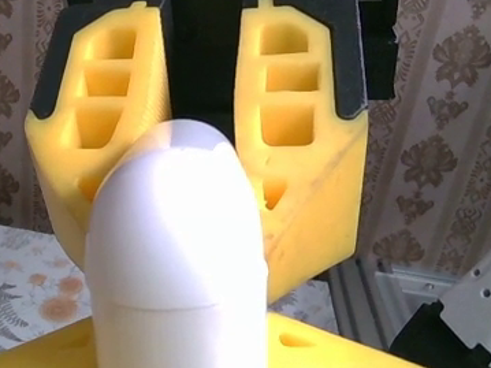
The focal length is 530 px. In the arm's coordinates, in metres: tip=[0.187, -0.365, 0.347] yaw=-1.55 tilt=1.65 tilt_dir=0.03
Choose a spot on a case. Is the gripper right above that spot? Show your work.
Case: pixel (177, 279)
Going straight down, the gripper lands: below the image
Gap right in the image ~ -0.004 m
Gap up in the image ~ -0.028 m (as if seen from straight overhead; perspective puts the point's pixel above the landing spot)
Image right, in the arm's axes = (cos(yaw), sin(yaw)) = (cos(-1.55), sin(-1.55)) = (0.021, -1.000)
Image up, in the arm's axes = (-sin(yaw), cos(yaw)) = (1.000, 0.021)
Move = gap right * image right + gap up * image up = -0.004 * (0.021, -1.000) + (-0.028) * (1.000, 0.021) = (-0.028, 0.003) m
Target = tip + move = (0.187, -0.365) + (-0.028, 0.003) = (0.159, -0.362) m
Distance to move = sqrt((-0.028)**2 + 0.003**2) = 0.028 m
Lined up (within 0.02 m)? 0.028 >= 0.02, so no
